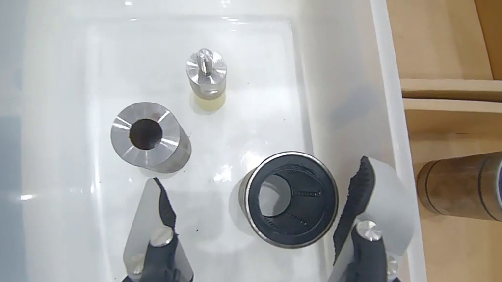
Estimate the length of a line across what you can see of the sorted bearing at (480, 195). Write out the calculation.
Real span ≈ 4.8 cm
Endpoints: (480, 154), (480, 219)
Span in the image = 219 − 154 = 65 px
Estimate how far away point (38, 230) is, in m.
0.157
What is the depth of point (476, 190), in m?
0.158
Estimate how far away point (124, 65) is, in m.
0.183
